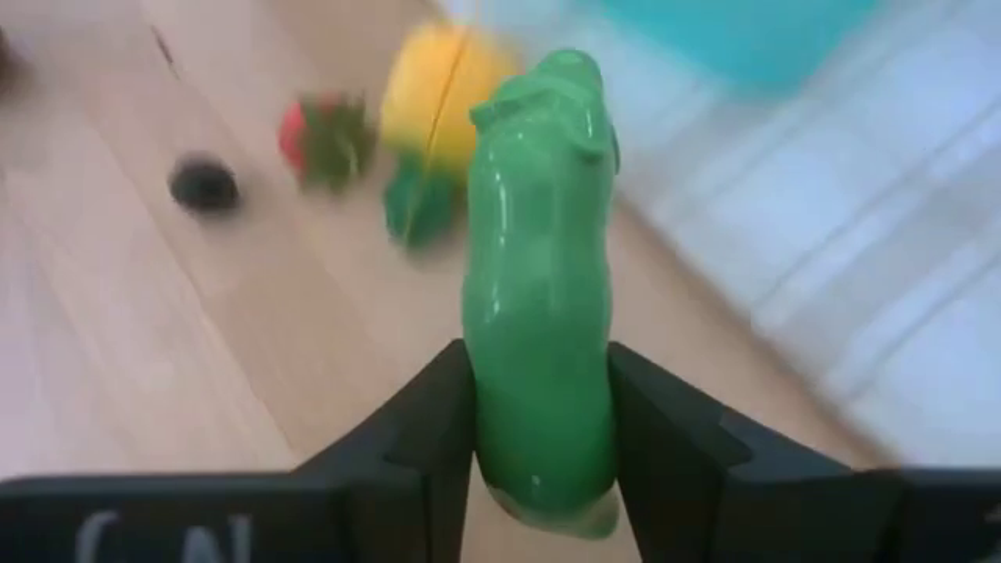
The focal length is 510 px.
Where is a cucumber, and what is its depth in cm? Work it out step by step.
Location: (537, 286)
Edge pixels: (463, 294), (610, 294)
Apparent span = 610 - 463 = 147 px
True span ≈ 2.7 cm
Depth = focal length · true span / apparent span = 510 · 2.7 / 147 = 9.4 cm
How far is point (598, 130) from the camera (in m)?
0.090
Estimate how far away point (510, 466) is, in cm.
9.0
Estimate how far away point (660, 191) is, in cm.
19.1
